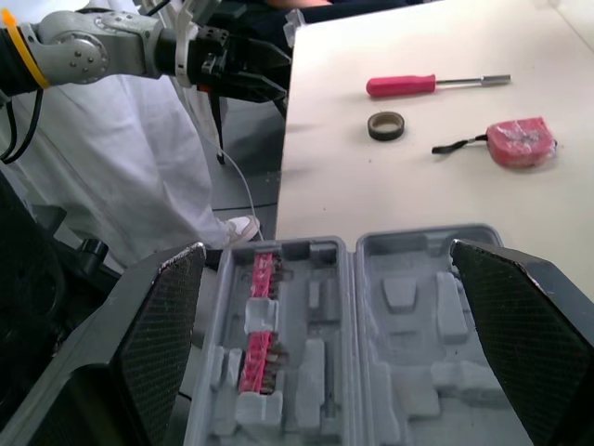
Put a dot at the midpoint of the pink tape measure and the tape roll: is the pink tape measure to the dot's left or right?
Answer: Right
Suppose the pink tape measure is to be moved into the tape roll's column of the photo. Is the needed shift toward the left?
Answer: Yes
